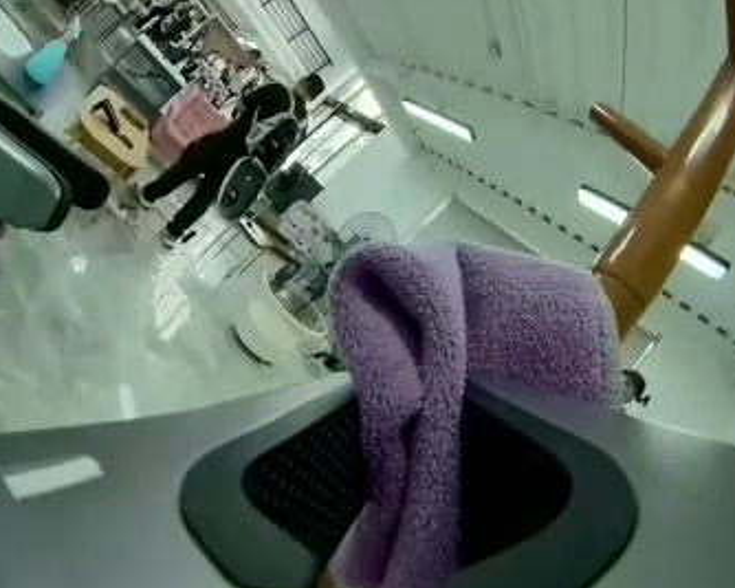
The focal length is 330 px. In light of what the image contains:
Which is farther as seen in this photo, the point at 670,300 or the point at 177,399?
the point at 670,300

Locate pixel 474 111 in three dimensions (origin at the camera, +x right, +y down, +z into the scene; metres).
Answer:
(0.953, -1.639, 2.591)

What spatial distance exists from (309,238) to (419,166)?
209.2 cm

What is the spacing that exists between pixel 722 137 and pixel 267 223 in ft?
15.66

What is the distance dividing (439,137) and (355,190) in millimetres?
1670

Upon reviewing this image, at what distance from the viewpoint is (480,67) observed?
2.30 metres

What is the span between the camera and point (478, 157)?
389.5cm

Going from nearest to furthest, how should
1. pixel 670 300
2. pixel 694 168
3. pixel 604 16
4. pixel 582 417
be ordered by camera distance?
pixel 582 417 < pixel 694 168 < pixel 604 16 < pixel 670 300

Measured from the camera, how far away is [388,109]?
4249 millimetres

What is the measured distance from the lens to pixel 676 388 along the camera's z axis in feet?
8.31

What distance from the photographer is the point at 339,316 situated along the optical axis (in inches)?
3.79

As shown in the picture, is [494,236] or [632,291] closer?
[632,291]

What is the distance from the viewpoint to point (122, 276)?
1.75m

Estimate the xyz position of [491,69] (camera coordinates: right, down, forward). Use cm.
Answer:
(101.7, -185.2, 222.0)

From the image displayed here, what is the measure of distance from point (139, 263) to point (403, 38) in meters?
3.22

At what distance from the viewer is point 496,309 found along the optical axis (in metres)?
0.10

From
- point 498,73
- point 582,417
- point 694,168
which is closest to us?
point 582,417

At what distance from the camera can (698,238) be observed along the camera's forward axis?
5.772ft

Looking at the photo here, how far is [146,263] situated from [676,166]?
2.52 metres

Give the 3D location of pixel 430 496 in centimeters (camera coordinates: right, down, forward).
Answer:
(1.7, 6.0, 9.4)

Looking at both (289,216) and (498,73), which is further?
(289,216)

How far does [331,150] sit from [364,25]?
238.2cm

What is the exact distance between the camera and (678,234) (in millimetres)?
112
